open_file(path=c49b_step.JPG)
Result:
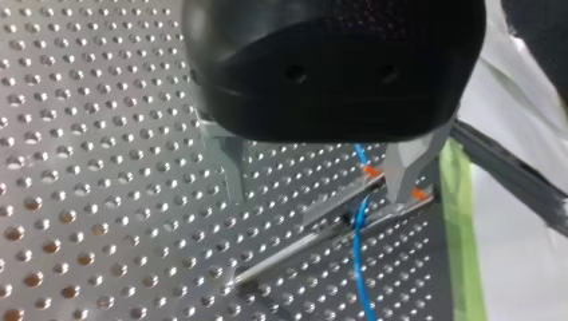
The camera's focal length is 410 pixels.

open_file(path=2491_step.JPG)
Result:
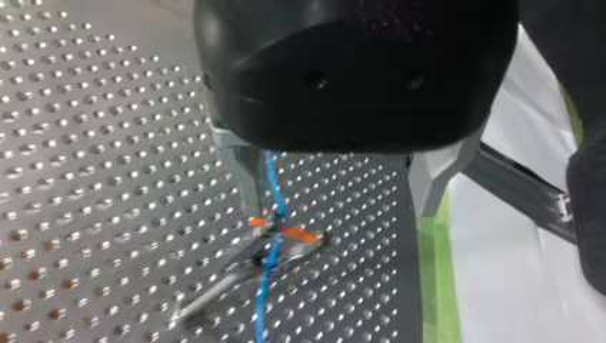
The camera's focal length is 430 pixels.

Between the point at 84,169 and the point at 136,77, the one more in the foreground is the point at 84,169.
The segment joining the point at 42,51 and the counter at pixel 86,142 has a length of 3.3 inches.
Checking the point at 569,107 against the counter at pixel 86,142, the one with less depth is the counter at pixel 86,142.
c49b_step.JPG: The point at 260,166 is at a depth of 13.7 inches.
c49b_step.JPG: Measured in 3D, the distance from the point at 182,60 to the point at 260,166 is 4.5 inches.
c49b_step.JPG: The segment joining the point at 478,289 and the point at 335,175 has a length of 8.0 inches.
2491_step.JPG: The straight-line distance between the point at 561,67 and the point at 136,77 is 34.5 inches.
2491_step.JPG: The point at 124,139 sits 13.7 inches from the camera.
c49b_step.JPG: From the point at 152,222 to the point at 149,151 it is 2.1 inches.
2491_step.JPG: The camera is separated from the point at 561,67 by 35.9 inches.
